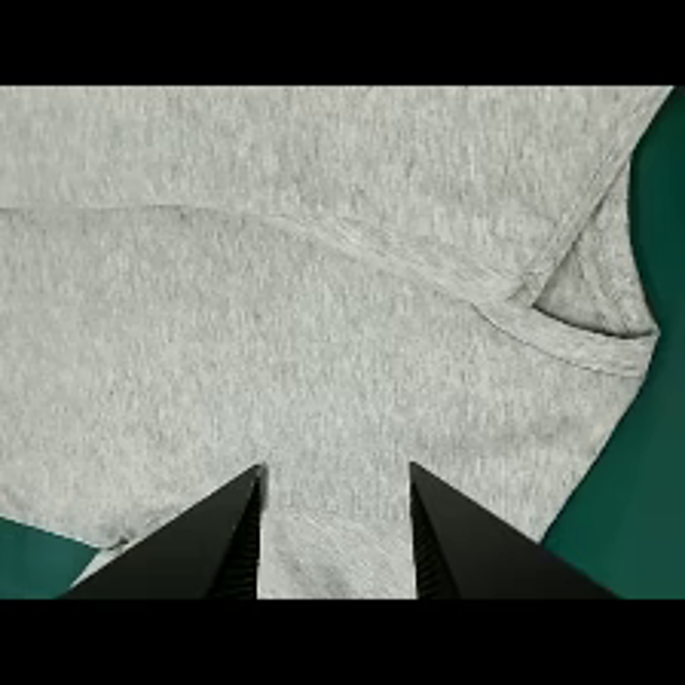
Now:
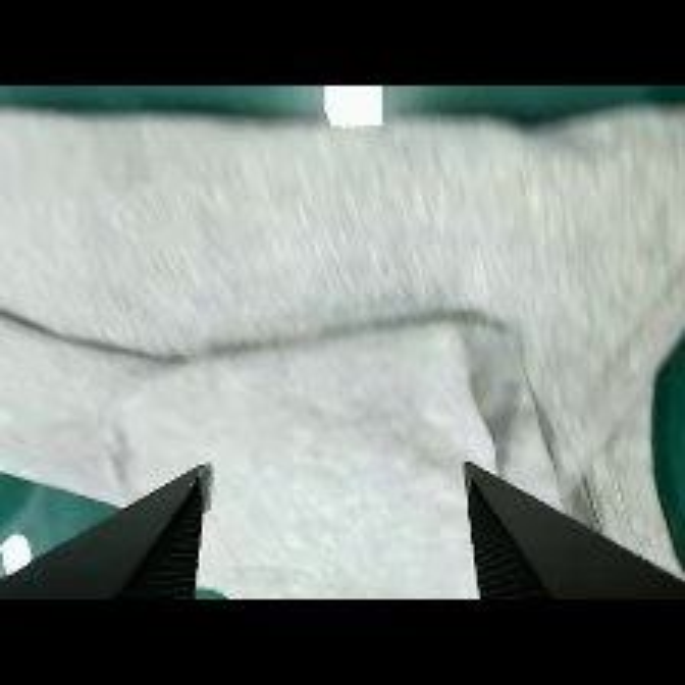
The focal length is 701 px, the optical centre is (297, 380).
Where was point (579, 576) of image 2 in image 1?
on the gripper
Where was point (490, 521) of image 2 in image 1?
on the gripper
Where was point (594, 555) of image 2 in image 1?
on the gripper
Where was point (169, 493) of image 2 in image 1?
on the gripper
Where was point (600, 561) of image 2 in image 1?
on the gripper
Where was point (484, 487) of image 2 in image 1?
on the gripper
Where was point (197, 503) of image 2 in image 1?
on the gripper
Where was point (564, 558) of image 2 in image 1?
on the gripper
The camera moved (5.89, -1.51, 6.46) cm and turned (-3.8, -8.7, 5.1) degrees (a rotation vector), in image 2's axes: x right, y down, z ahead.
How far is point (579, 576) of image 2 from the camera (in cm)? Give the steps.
Same point in image 1: it moves with the camera, so can't triangulate
Depth by eye ≈ 11.1 cm
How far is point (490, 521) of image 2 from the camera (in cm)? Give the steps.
Same point in image 1: it moves with the camera, so can't triangulate
Depth by eye ≈ 14.9 cm
